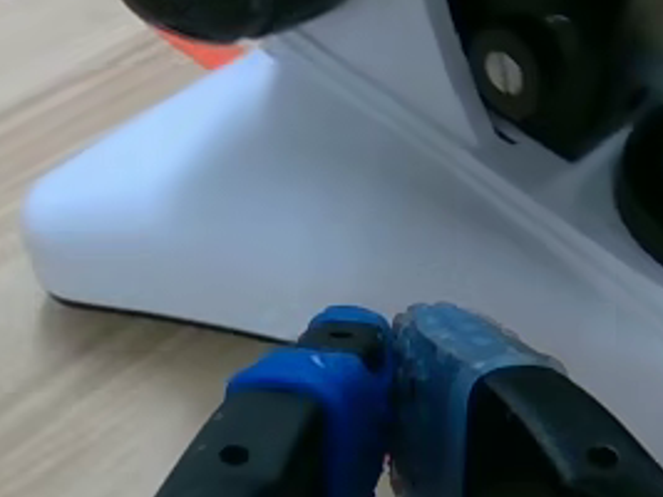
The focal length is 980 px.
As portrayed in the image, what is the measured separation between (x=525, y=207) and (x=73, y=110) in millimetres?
218

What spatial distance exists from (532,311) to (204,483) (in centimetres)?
17.6

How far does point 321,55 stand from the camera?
0.968ft

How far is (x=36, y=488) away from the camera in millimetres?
284

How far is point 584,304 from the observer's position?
245mm

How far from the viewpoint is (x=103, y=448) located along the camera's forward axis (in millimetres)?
293

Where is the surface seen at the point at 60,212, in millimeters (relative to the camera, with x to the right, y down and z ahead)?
(-83, -11, 299)

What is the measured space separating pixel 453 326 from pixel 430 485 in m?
0.020

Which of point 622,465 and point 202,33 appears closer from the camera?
point 622,465

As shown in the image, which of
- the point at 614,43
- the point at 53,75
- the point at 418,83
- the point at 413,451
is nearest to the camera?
the point at 413,451

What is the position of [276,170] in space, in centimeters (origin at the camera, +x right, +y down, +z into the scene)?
(-1.6, -2.2, 28.7)

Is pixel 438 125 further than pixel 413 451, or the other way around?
pixel 438 125

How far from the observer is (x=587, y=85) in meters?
0.236

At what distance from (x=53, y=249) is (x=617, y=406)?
17.3cm

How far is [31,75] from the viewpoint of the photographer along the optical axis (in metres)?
0.420

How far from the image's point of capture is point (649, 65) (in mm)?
248

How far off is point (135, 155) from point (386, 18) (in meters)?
0.089

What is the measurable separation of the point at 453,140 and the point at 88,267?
0.386 ft

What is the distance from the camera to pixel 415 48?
0.263 metres

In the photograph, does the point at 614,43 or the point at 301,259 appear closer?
the point at 614,43

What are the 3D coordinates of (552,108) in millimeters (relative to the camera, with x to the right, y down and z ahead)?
(54, -34, 247)

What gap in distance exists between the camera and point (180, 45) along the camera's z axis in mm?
429

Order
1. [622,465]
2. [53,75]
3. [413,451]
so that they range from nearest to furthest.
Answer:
[622,465] < [413,451] < [53,75]
